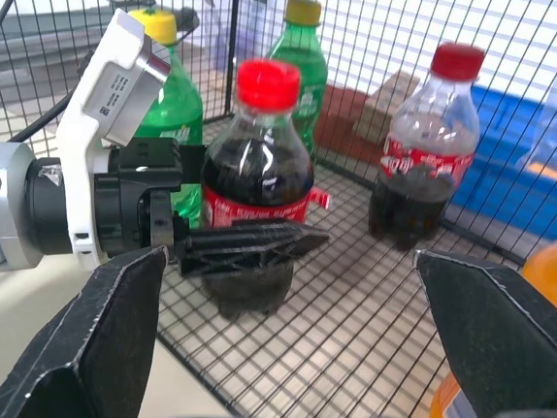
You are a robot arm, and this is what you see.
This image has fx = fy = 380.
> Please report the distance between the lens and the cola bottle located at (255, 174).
approx. 194 millimeters
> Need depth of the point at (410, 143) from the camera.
approx. 276 millimeters
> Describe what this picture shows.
A robot arm with a black gripper is beside a partly filled cola bottle with a red cap, with another cola bottle, green bottles and an orange item around it in a wire mesh enclosure.
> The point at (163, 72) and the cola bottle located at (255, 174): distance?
approx. 65 millimeters
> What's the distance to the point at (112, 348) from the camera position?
approx. 64 millimeters
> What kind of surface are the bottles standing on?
They are standing on a dark wire mesh with a grid pattern.
